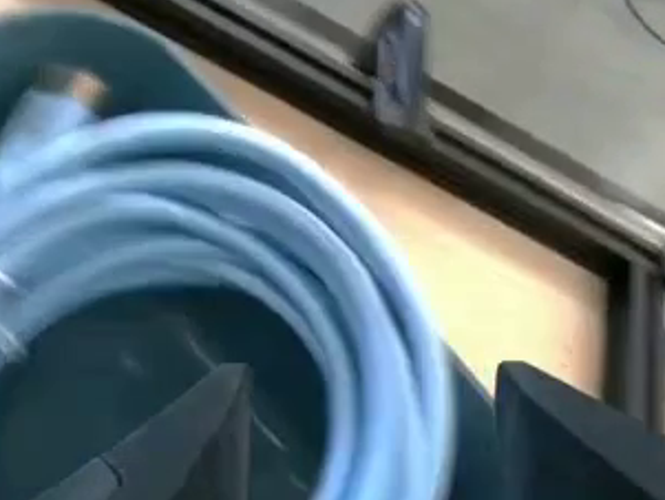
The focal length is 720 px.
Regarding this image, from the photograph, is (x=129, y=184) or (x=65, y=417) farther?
(x=65, y=417)

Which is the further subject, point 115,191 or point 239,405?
point 115,191

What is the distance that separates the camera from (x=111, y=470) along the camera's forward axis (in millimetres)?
70

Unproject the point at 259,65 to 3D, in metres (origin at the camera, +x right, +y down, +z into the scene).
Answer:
(-0.032, -0.081, 0.319)

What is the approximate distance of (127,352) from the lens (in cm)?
23.7

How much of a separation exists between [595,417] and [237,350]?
0.169 meters

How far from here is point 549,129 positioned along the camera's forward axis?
1941mm

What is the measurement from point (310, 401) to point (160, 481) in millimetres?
170

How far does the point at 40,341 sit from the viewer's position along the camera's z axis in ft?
0.744

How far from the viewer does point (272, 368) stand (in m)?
0.240

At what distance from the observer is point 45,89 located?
0.648 ft

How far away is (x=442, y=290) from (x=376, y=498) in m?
0.163

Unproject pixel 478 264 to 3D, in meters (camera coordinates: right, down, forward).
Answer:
(0.066, 0.007, 0.327)

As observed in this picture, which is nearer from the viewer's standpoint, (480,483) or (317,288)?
(317,288)

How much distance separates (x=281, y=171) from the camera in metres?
0.184

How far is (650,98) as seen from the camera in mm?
2232

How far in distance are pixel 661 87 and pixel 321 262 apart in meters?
2.403

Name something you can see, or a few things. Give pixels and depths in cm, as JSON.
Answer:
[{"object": "light blue coil", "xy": [173, 262], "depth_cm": 19.4}]
